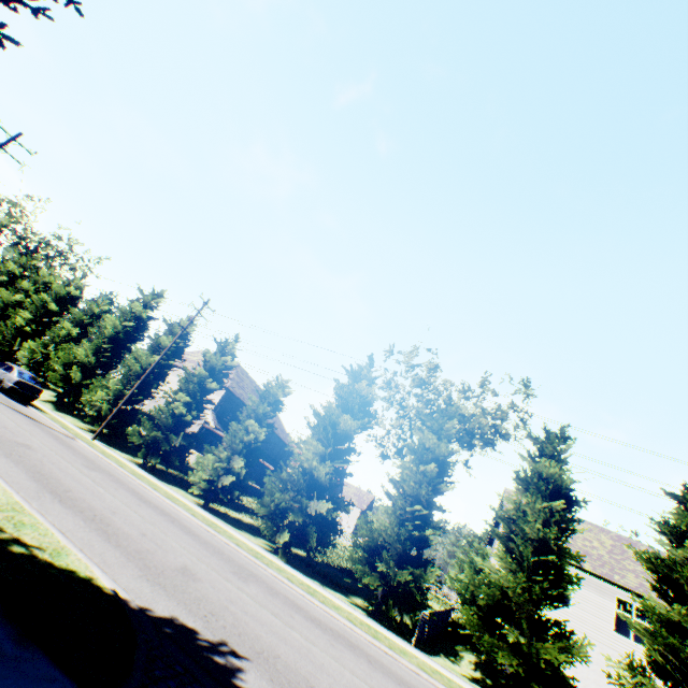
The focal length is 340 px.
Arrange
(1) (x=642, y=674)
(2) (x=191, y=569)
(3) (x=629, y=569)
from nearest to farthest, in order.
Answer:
(2) (x=191, y=569) < (1) (x=642, y=674) < (3) (x=629, y=569)

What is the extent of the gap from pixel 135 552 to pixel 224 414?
86.6ft

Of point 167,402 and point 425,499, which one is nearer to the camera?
point 425,499

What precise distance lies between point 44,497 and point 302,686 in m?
7.04

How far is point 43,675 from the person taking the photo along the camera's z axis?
326 centimetres

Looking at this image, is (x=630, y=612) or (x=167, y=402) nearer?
(x=167, y=402)

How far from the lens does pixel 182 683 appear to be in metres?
4.33

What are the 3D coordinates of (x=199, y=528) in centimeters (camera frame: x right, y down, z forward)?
(-587, 749, 1398)

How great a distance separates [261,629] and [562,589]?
12775 millimetres

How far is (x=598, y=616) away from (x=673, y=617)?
10264 millimetres

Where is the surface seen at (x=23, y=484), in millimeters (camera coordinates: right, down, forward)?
(-7572, 3310, 8117)

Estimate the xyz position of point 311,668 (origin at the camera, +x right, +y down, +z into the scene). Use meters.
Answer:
(-0.65, 6.46, 6.86)

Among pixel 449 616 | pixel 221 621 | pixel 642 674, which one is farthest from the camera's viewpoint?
pixel 449 616

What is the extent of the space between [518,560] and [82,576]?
1654 cm

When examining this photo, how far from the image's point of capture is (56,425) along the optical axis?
19.5m

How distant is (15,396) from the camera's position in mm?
21625

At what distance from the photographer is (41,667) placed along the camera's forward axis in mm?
3338

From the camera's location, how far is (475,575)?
49.9 ft

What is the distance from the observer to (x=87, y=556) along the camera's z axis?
6.38 meters

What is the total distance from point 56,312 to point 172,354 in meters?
15.8

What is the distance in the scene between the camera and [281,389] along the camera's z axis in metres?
22.7

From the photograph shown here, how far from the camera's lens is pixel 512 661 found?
41.3ft
